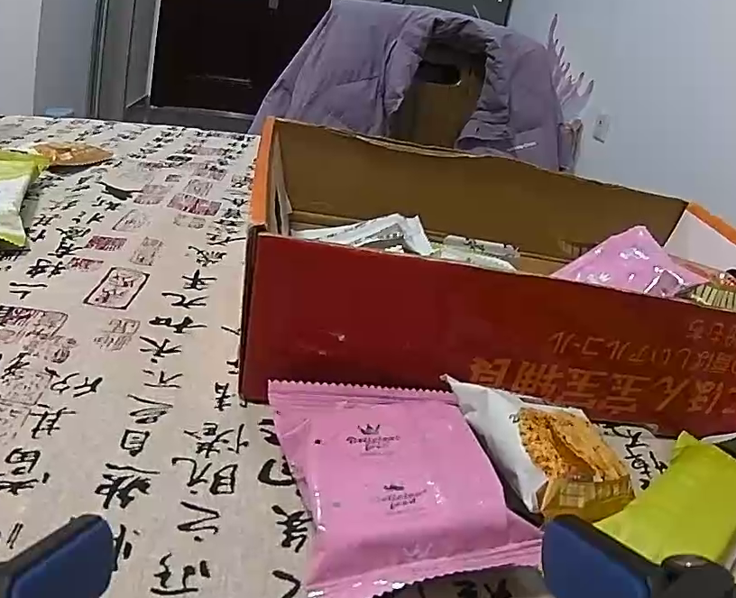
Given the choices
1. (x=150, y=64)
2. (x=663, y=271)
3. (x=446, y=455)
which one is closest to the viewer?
(x=446, y=455)

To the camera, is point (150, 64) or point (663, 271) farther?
point (150, 64)

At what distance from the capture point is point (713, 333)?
0.867 feet

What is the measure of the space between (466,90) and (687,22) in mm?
745

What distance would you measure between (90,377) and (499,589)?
173 mm

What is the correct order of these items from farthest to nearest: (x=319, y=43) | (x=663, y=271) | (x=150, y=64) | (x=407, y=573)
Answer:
(x=150, y=64) > (x=319, y=43) > (x=663, y=271) > (x=407, y=573)

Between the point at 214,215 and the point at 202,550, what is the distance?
0.303 m

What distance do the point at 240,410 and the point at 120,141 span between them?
17.42 inches

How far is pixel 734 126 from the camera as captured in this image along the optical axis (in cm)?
130.4

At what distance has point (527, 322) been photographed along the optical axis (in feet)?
0.826

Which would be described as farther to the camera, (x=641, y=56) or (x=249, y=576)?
(x=641, y=56)

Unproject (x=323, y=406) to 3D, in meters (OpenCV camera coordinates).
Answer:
(-0.015, 0.037, 0.232)

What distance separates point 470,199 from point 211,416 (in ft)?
0.921

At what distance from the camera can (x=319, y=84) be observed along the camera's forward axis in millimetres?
1199

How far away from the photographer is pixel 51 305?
0.296 m

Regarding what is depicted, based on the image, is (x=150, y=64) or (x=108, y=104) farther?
(x=150, y=64)

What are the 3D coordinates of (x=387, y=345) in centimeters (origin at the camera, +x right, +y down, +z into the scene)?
(0.7, 1.7, 25.1)

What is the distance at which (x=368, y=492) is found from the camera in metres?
0.193

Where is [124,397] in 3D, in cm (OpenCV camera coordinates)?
(-9.3, 3.7, 24.4)

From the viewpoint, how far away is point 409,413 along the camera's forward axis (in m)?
0.229

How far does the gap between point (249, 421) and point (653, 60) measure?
70.91 inches

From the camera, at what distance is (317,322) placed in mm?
244

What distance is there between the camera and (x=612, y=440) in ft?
0.925
